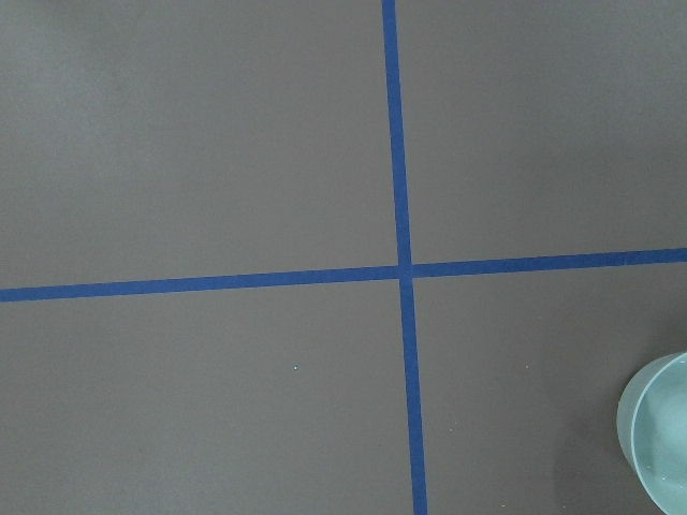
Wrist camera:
Query: At what distance from the camera does the point at [668, 91] appear? (in cm) Digits only.
Result: 37.1
Query: camera to the point at [331, 187] distance pls
(in cm) Digits only.
Result: 38.1
Query: Camera-to-point at [93, 475] range? (in cm) Digits only.
Result: 37.9
Query: please estimate depth for the point at [427, 472]
(in cm) Digits only.
Result: 36.7
